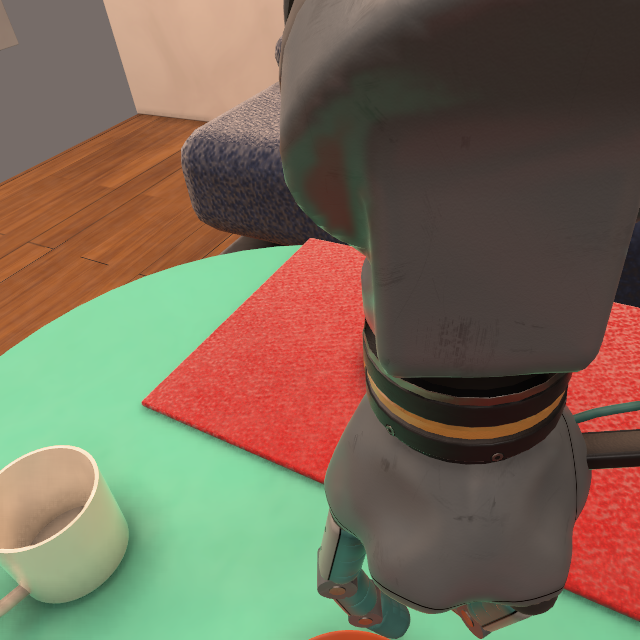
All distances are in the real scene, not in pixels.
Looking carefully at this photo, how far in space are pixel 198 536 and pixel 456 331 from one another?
1.399 ft

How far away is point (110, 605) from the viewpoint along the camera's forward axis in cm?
44.7

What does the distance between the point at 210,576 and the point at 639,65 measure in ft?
1.532

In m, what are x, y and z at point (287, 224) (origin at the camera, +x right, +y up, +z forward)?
(-0.060, 0.176, 1.045)

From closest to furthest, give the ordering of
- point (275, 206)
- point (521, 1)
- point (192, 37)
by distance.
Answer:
point (521, 1)
point (275, 206)
point (192, 37)

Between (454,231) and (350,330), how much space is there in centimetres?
55.5

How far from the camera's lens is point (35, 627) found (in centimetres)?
44.0

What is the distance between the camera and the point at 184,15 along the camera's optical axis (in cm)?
236.3

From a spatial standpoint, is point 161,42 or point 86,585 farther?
point 161,42

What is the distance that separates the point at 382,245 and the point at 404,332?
23mm

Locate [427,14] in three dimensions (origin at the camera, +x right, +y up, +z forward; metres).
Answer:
(0.014, 0.040, 0.074)

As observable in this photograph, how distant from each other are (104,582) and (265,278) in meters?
0.429

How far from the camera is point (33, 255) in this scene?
6.040 feet

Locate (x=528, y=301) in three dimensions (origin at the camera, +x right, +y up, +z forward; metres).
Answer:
(0.043, 0.004, 0.118)

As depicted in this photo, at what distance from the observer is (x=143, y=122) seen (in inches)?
108.18

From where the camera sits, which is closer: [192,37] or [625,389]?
[625,389]

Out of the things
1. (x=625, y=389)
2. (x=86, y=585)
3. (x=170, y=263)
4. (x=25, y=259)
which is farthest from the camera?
(x=25, y=259)

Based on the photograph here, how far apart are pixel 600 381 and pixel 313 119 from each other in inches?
21.87

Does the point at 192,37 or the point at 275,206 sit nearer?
the point at 275,206

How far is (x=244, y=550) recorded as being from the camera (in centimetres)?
47.2

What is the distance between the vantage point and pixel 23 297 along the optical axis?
5.425 ft

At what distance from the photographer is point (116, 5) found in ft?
8.238

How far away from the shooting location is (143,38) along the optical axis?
254.4 cm
